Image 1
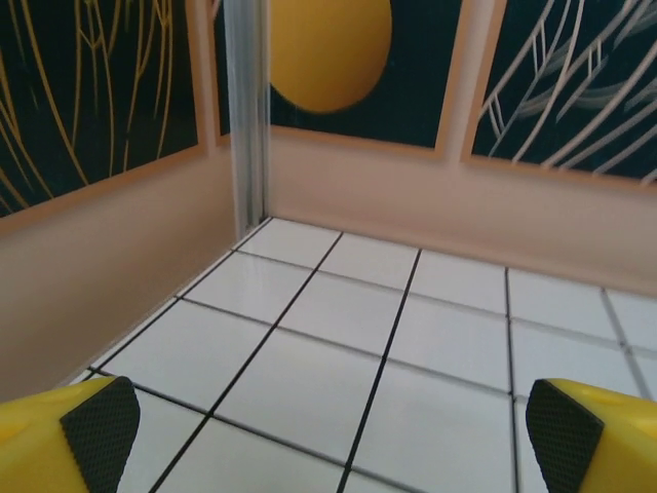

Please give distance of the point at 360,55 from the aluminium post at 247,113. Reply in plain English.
The 3D distance between the point at 360,55 and the aluminium post at 247,113 comes to 15.7 centimetres.

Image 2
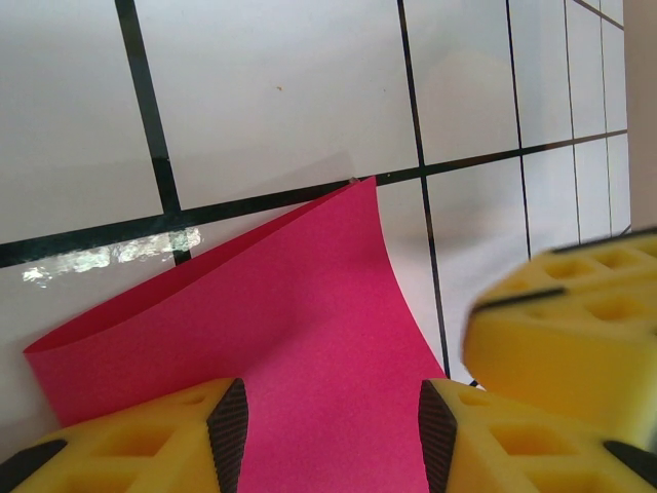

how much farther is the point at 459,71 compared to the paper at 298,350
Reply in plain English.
How much farther the point at 459,71 is than the paper at 298,350 from the camera: 6.5 centimetres.

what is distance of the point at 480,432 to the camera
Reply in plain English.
The camera sees the point at 480,432 at a depth of 6.7 centimetres.

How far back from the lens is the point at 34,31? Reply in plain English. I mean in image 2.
The point at 34,31 appears at a camera distance of 7.1 centimetres.

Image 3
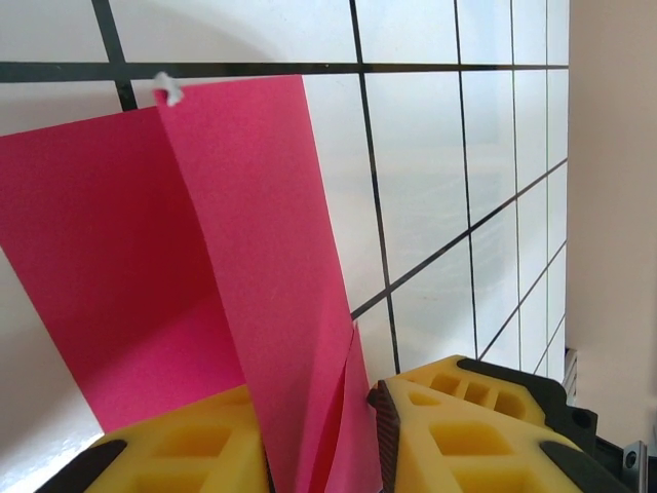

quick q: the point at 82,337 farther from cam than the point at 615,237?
no

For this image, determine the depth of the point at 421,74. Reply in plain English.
Measured from the camera, the point at 421,74 is 20.4 centimetres away.

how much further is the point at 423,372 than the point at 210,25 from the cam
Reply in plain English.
The front-to-back separation from the point at 210,25 back to the point at 423,372 is 5.0 centimetres.

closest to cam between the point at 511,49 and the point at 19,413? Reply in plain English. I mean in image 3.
Between the point at 511,49 and the point at 19,413, the one more in the foreground is the point at 19,413.

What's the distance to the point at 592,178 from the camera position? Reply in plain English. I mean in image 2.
The camera sees the point at 592,178 at a depth of 32.7 centimetres.

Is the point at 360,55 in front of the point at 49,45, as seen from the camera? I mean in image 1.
no

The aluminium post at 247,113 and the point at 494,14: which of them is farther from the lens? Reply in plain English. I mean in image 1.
Checking the aluminium post at 247,113 against the point at 494,14, the farther from the camera turns out to be the aluminium post at 247,113.

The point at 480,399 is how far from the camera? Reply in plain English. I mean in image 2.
Measured from the camera, the point at 480,399 is 7.9 centimetres away.

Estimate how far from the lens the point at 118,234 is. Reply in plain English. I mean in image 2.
Looking through the camera, the point at 118,234 is about 8.1 centimetres away.

